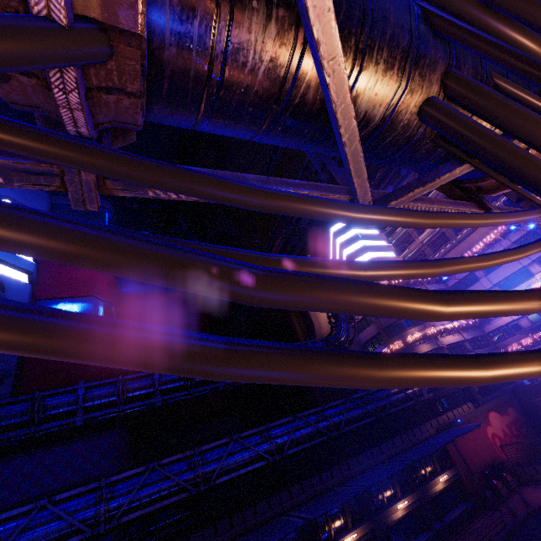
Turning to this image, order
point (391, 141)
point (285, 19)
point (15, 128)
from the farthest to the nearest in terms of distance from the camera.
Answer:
point (391, 141) → point (285, 19) → point (15, 128)

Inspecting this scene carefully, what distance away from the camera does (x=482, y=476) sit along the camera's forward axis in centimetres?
2366

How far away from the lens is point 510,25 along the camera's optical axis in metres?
2.21

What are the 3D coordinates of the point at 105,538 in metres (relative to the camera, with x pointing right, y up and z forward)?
(-9.30, -15.05, 15.22)

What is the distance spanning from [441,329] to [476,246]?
43.1ft

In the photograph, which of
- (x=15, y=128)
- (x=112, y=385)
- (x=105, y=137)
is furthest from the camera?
(x=112, y=385)

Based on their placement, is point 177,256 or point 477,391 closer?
point 177,256

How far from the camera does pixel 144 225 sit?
59.5 m

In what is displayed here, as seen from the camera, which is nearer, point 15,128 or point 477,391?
point 15,128

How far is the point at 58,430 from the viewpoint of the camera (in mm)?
19234

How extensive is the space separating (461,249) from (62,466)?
50275mm

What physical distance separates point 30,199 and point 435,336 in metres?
48.5

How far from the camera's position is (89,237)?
2.31 ft

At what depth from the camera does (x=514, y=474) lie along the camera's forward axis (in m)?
24.8

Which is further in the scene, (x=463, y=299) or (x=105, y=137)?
(x=105, y=137)

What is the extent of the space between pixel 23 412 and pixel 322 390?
92.6 feet

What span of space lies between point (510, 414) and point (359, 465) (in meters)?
20.6

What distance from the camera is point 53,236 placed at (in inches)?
26.8

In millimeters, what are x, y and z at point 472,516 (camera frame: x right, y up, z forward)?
(16091, -19518, 21500)

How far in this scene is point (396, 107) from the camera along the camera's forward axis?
7.48ft

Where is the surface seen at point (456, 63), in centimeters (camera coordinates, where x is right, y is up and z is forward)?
(159, 176, 231)

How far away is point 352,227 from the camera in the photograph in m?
2.78

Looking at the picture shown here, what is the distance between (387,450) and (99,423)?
23017mm
